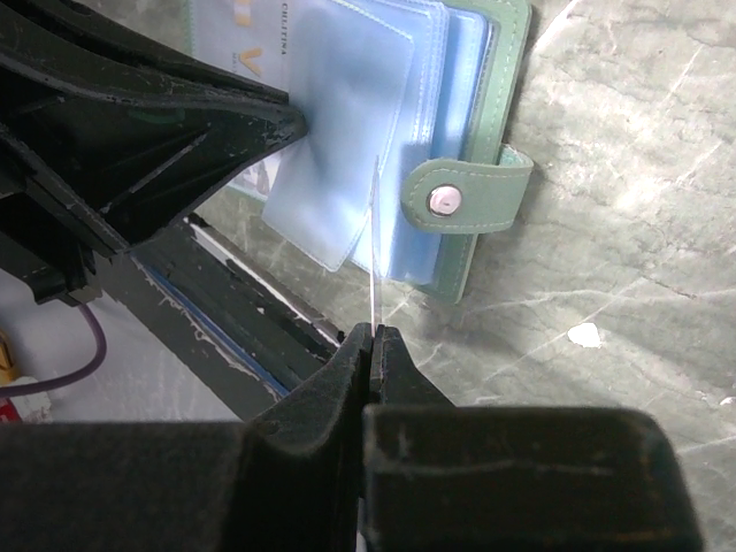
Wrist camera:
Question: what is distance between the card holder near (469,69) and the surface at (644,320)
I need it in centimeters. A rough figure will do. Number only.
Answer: 9

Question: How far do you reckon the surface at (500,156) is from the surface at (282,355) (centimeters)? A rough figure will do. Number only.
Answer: 17

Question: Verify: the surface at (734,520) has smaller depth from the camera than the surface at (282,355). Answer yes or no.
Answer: Yes

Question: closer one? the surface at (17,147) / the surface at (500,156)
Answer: surface at (17,147)

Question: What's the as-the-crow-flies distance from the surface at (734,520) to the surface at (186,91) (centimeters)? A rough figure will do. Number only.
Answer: 22

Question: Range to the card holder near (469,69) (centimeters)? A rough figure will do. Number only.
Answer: 15

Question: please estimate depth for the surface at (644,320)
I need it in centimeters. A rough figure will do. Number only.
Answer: 15

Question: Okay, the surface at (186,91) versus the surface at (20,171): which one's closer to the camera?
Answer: surface at (20,171)

